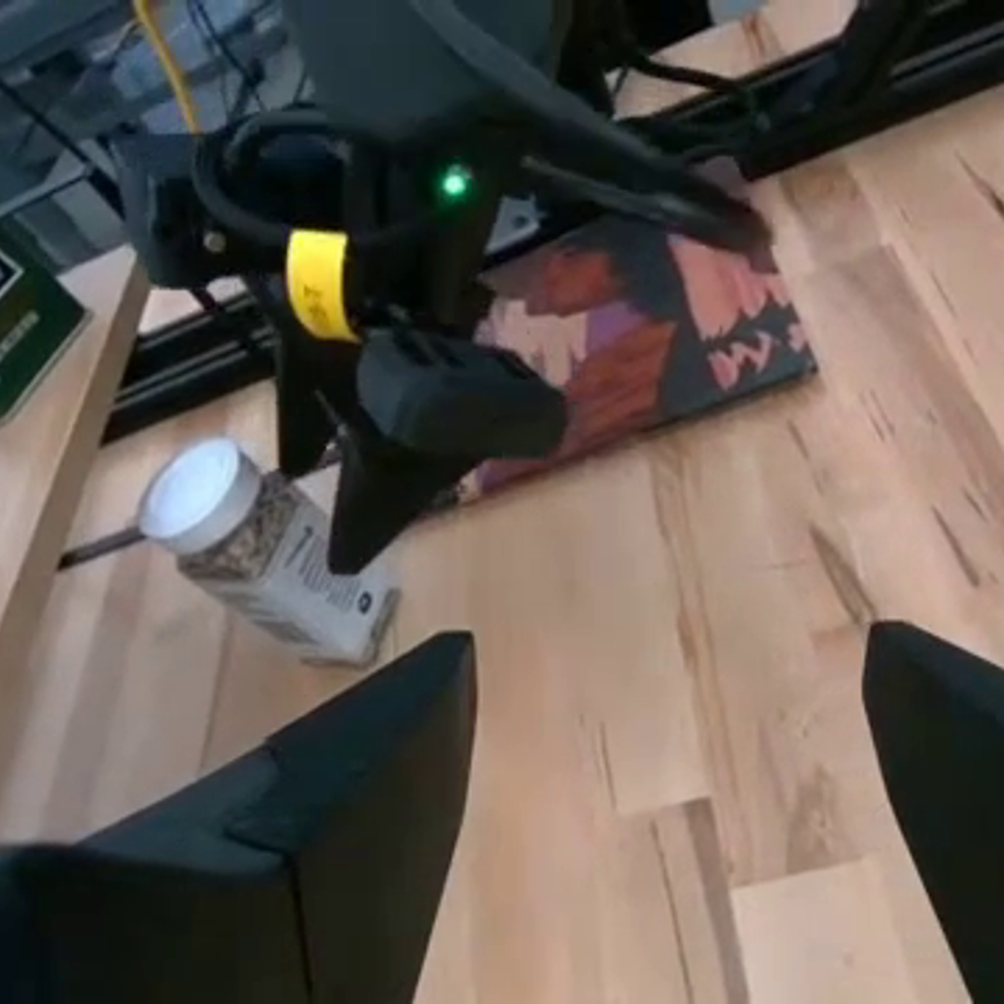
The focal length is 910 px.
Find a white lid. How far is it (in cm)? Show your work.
Pixel: (199, 497)
Edges: (158, 540), (244, 453)
Apparent span = sqrt((244 - 158)^2 + (540 - 453)^2) = 122 px
Physical span ≈ 4.2 cm
Depth = focal length * physical span / apparent span = 910 * 4.2 / 122 = 31.3 cm
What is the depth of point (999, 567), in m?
0.308
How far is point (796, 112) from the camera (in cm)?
46.4
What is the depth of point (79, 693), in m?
0.446
